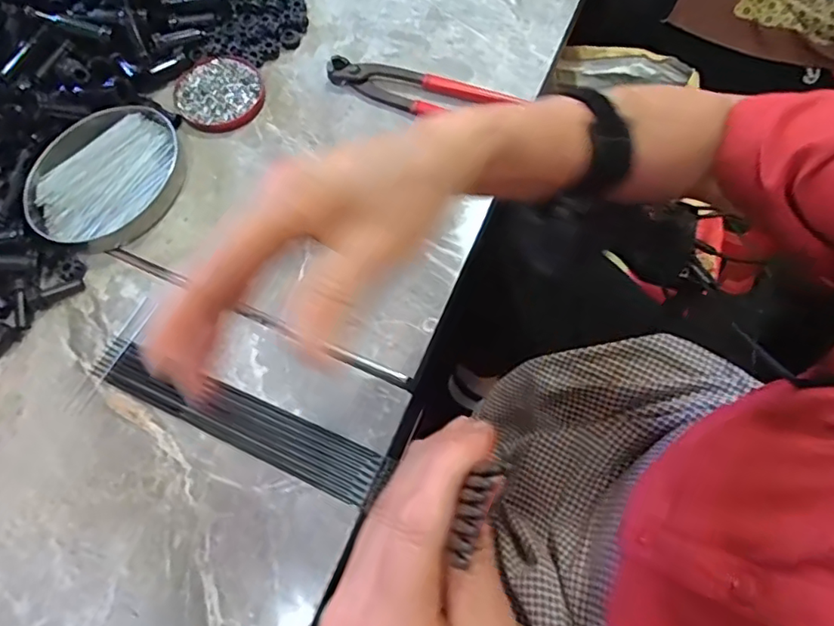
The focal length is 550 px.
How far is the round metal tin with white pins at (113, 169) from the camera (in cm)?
47.1
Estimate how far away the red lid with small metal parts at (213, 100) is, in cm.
51.6
